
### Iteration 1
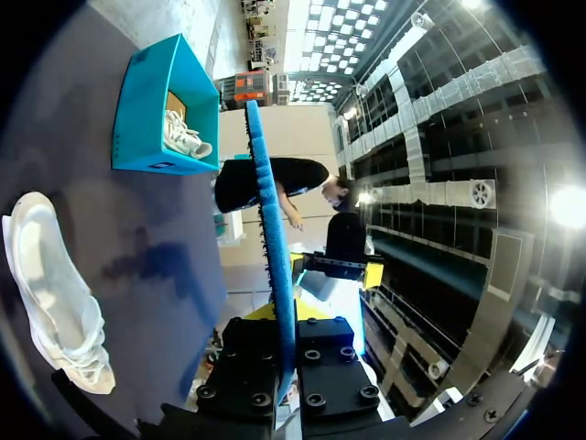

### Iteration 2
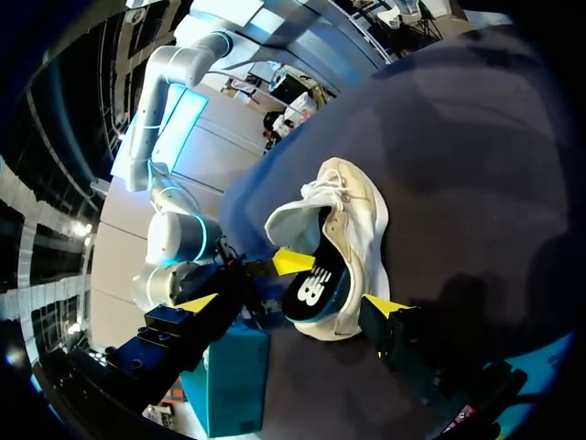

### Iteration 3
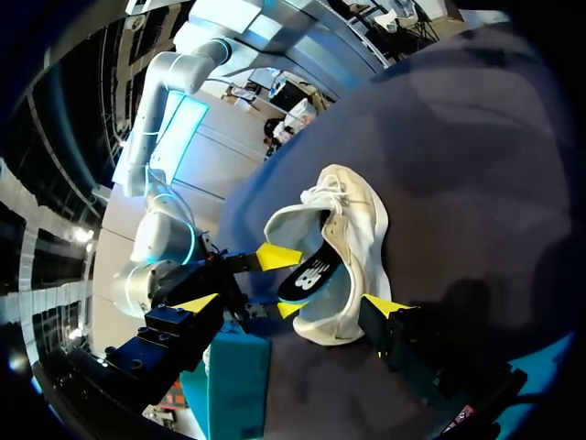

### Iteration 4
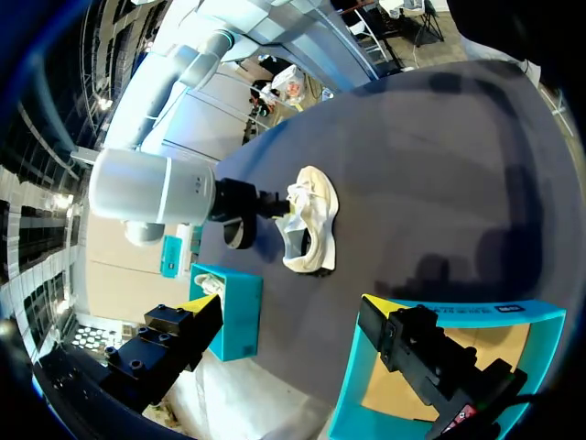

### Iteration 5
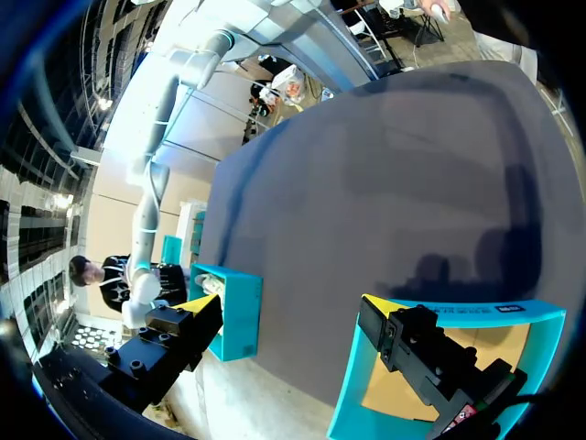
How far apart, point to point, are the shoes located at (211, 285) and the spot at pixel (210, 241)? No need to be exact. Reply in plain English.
That's roughly 0.4 m.
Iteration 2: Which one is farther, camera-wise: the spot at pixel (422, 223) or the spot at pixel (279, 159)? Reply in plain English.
The spot at pixel (279, 159), it's more distant.
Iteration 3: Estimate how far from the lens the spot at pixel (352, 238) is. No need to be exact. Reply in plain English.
The depth is 0.2 m.
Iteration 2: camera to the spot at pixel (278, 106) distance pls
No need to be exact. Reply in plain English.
2.6 m.
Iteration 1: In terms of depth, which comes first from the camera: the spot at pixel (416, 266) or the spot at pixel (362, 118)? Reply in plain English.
The spot at pixel (416, 266) is the nearer one.
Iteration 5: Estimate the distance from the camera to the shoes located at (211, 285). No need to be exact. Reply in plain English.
Somewhere near 0.7 m.
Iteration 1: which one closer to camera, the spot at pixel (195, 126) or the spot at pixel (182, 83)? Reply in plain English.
The spot at pixel (182, 83) sits closer.
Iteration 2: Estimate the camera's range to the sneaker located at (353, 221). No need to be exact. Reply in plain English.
About 0.2 m.
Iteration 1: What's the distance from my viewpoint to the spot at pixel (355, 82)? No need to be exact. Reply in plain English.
It's 5.9 m away.
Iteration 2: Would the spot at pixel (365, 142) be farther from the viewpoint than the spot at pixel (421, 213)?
Yes.
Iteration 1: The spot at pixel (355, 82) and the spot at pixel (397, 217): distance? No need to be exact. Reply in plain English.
Somewhere around 5.5 m.
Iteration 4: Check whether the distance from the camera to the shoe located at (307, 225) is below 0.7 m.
Yes.
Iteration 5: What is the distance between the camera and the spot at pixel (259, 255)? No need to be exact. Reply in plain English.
Maybe 0.7 m.
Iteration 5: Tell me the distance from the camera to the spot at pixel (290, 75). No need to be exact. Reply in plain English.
About 1.9 m.
